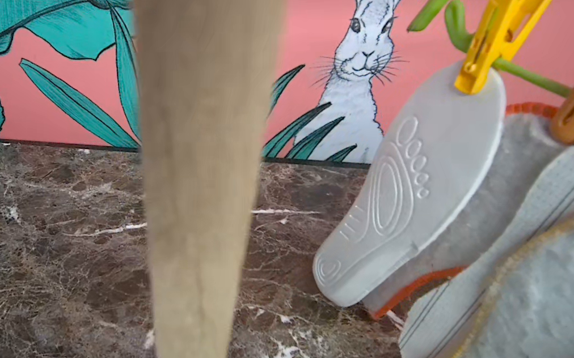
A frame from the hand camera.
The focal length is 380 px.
Operator: How far into the scene is the spot at pixel (506, 254), counting from the camera? Roughly is fine. Don't use digits.
Robot: twenty-four centimetres
Operator: hey which is further back, the spot at pixel (61, 12) or the spot at pixel (110, 348)
Robot: the spot at pixel (61, 12)
Operator: Which is nearer to us in this shot, the spot at pixel (477, 252) or the spot at pixel (328, 144)?
Robot: the spot at pixel (477, 252)
